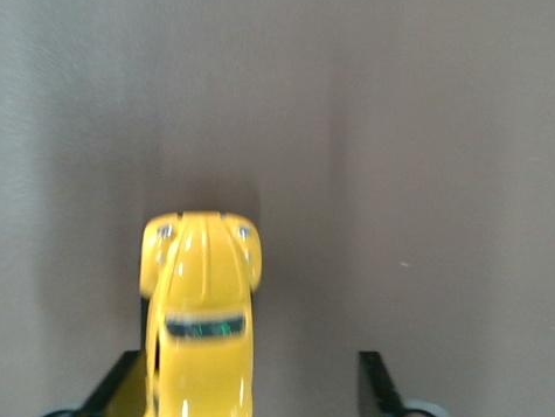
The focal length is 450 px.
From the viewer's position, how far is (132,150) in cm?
17.7

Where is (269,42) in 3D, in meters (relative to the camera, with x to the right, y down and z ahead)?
(-0.003, -0.069, 0.186)

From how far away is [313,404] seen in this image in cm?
21.8

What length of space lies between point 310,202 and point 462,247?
88 millimetres

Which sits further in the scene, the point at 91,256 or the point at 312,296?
the point at 312,296

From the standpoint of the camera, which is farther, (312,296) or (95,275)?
(312,296)

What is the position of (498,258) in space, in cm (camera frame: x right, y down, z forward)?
(11.7, 2.7, 23.9)

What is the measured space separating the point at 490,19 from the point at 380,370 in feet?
0.580

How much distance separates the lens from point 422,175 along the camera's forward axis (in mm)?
218

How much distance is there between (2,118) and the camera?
0.531 ft

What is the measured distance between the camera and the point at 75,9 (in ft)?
0.535

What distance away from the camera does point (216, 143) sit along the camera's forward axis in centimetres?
18.6

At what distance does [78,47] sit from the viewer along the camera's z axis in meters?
0.166

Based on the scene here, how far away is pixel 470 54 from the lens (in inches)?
8.50

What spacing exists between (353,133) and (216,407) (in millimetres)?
125

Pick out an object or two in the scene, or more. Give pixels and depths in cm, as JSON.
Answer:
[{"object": "car", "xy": [198, 354], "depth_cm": 14.8}]

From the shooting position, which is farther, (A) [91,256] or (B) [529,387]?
(B) [529,387]

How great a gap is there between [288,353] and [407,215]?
0.282ft
